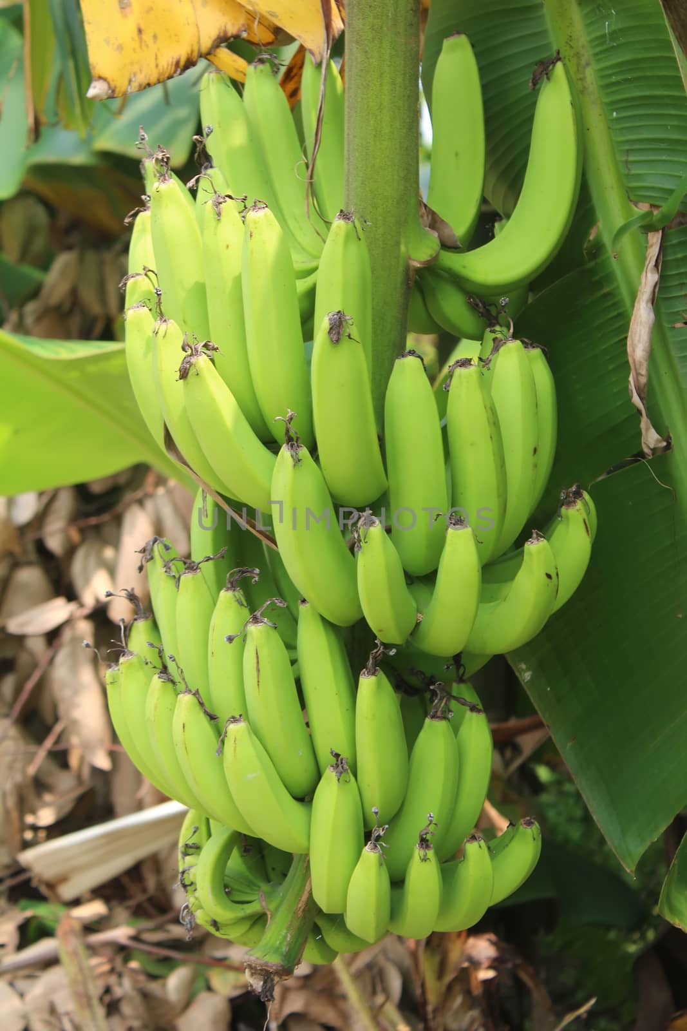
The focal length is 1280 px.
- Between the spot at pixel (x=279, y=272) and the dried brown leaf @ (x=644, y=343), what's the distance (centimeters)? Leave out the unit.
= 24.7
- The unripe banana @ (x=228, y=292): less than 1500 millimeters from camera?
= yes
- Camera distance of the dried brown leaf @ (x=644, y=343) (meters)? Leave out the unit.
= 0.843
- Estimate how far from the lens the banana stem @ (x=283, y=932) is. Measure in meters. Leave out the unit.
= 0.799
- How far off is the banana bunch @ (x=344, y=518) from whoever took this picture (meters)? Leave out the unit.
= 0.828
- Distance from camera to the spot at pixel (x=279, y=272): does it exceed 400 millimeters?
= yes
